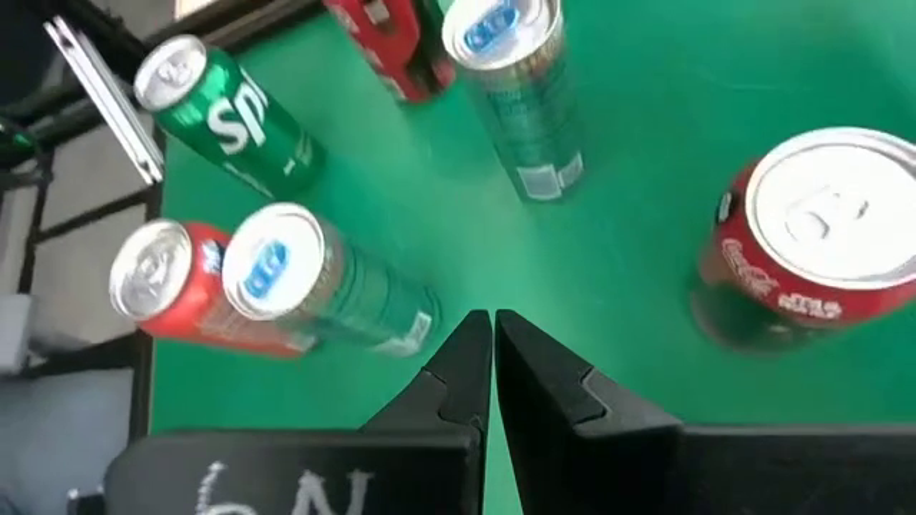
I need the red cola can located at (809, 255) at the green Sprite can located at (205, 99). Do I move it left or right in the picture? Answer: Left
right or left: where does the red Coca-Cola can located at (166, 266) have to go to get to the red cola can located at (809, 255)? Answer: Right
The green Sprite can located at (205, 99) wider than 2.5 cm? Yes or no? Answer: Yes
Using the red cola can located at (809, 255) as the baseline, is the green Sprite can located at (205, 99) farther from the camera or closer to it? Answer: Farther
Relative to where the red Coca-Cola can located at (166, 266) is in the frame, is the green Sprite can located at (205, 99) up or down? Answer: Up
